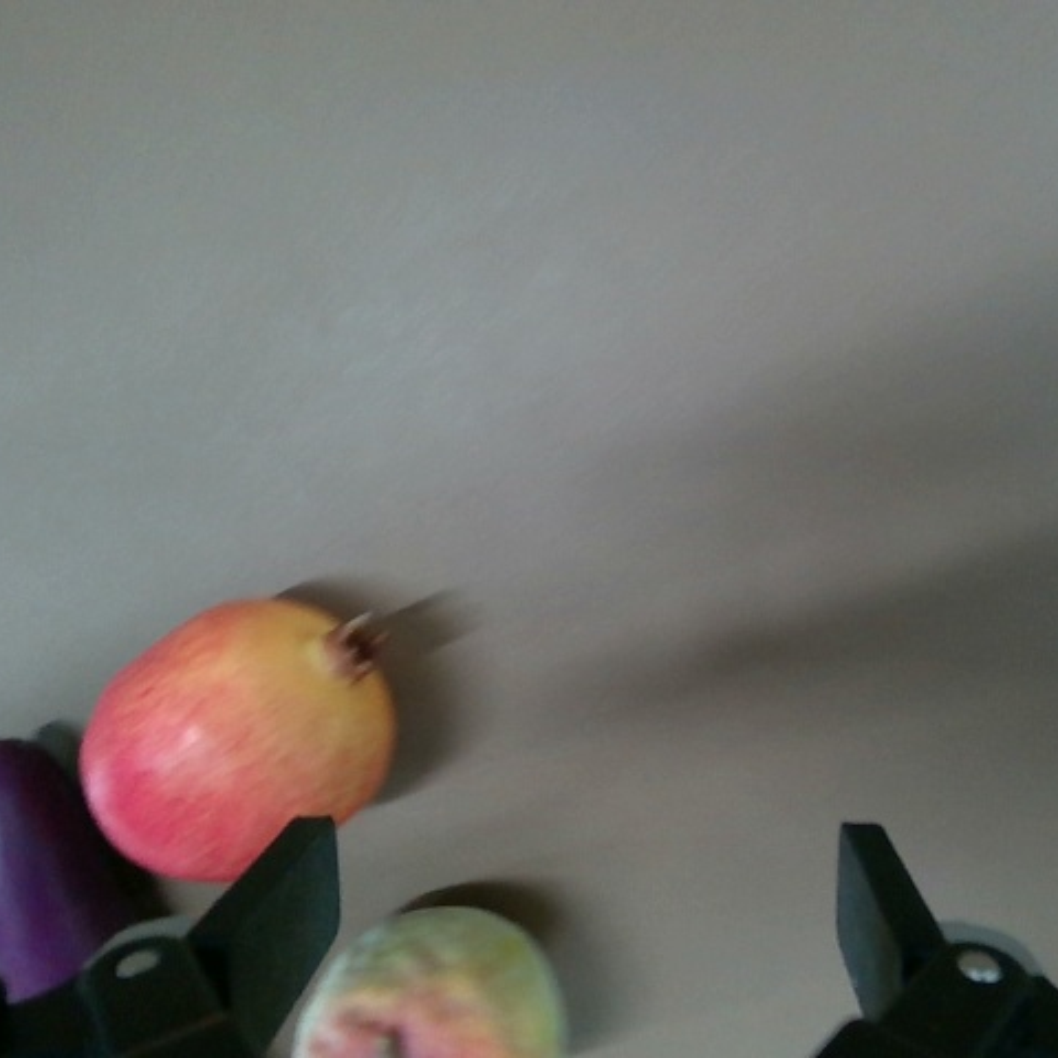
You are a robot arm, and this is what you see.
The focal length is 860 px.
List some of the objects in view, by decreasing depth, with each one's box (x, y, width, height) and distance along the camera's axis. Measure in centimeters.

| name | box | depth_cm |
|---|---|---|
| green red apple | [293, 906, 273, 152] | 23.5 |
| green red apple | [79, 600, 316, 282] | 20.9 |

